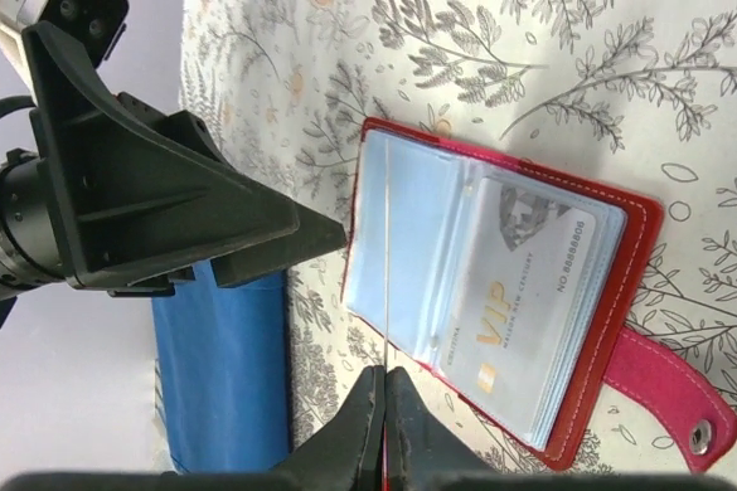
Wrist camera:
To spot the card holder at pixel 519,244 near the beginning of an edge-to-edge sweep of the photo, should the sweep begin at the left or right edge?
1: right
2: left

1

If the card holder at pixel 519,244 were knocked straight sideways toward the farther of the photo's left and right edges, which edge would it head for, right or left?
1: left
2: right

1

